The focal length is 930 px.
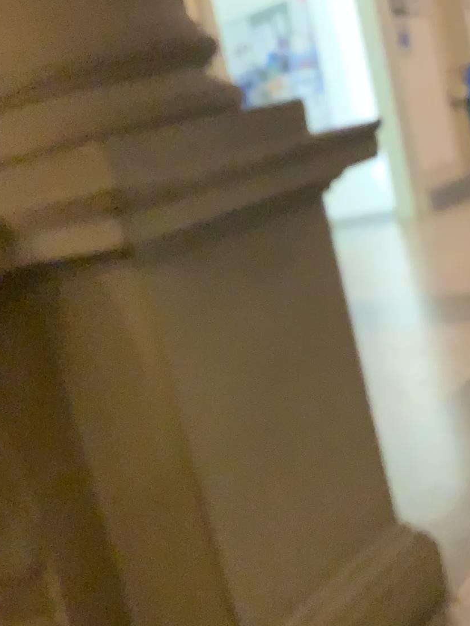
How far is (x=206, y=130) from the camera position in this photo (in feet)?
4.55

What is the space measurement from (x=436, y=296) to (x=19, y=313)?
3210mm

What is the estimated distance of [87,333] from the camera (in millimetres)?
1386

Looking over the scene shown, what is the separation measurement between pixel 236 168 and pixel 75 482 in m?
0.55

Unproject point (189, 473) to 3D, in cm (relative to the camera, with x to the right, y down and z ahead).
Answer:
(-7, 23, 134)

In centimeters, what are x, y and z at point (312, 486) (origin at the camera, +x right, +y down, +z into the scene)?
(13, 29, 154)

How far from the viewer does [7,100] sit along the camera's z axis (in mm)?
1377

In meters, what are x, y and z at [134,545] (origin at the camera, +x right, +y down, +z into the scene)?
(-0.16, 0.37, 1.46)

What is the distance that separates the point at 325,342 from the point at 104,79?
57 cm

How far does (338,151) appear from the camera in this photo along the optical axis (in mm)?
1473

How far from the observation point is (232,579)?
1369 millimetres

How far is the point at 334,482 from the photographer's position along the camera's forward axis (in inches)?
62.5

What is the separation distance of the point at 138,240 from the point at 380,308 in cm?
319

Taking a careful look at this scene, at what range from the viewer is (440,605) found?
5.73ft

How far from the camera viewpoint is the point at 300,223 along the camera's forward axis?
154 centimetres

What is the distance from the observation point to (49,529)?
1.42 m
